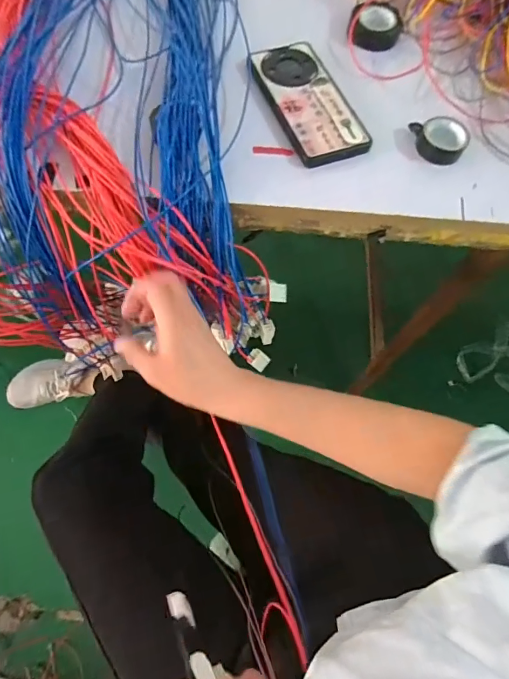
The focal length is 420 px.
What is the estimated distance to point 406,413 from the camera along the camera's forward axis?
40.6cm

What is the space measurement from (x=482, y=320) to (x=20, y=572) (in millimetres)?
1486

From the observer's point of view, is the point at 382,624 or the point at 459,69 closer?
the point at 382,624

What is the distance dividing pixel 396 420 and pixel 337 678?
21.3 cm

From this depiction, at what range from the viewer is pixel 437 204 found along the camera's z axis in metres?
0.42

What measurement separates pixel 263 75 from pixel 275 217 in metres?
0.16

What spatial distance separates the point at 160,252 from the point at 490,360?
1048 millimetres

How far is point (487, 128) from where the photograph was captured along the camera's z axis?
1.498 feet

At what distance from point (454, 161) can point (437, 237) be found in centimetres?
8.1

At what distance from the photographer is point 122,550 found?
0.52m

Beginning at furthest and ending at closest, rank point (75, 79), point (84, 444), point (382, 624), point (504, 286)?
point (504, 286)
point (84, 444)
point (75, 79)
point (382, 624)

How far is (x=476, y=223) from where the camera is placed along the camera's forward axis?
41.8 cm

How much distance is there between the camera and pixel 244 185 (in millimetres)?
422

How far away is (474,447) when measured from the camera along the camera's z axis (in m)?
0.35

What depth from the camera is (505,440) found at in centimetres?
34.6

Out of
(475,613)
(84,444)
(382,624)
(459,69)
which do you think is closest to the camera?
(475,613)

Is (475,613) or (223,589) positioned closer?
(475,613)

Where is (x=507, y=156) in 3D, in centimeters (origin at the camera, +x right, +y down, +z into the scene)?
(25.8, -18.7, 44.3)

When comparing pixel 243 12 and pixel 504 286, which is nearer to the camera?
pixel 243 12

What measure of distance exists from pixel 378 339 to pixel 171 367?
0.67m

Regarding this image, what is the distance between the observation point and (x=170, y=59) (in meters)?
0.44

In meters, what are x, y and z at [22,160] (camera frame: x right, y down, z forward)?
(-0.216, -0.167, 0.391)

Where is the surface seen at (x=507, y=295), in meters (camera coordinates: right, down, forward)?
(0.766, -0.132, 1.302)
